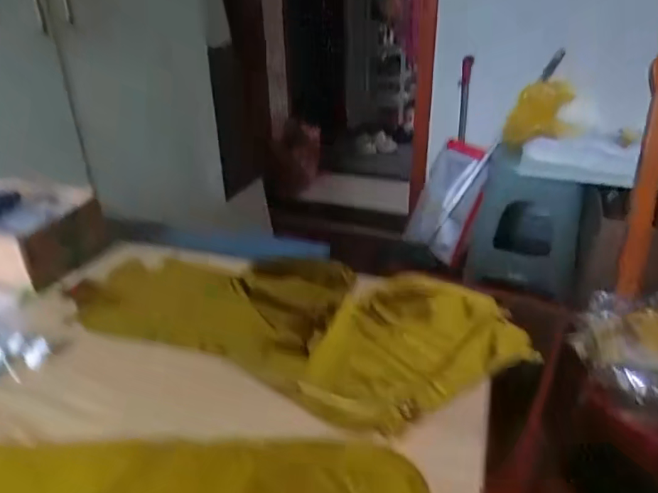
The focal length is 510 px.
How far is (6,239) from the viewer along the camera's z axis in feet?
1.764

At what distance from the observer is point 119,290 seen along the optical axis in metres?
0.539

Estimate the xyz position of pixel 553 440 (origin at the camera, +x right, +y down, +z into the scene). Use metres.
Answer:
(0.353, 0.305, 0.801)

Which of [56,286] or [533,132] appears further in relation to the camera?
[533,132]

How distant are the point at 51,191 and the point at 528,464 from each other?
0.797 m

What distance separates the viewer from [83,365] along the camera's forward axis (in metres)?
0.449

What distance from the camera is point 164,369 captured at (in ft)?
1.438

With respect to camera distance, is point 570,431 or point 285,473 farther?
point 570,431

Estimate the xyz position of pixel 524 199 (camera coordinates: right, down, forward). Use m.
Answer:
(0.716, -0.171, 1.873)

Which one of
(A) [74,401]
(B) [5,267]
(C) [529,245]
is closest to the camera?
(A) [74,401]

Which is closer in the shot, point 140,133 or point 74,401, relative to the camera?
point 74,401

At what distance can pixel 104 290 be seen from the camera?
1.758 ft

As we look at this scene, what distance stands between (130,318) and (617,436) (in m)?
0.722

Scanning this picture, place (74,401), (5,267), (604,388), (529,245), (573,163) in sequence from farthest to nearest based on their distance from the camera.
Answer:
(529,245) > (573,163) > (604,388) > (5,267) > (74,401)

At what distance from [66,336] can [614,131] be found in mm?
2730

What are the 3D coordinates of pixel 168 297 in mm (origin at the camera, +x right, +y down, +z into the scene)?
(-170, 54, 543)

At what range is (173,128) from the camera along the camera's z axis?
0.567m

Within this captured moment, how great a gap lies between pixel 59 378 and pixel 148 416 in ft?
0.328

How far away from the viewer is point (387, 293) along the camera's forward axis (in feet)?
1.771

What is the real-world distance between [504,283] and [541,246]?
21.1 cm

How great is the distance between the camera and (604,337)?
822 millimetres

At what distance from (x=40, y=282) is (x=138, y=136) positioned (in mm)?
195

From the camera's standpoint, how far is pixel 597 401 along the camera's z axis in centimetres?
79.3
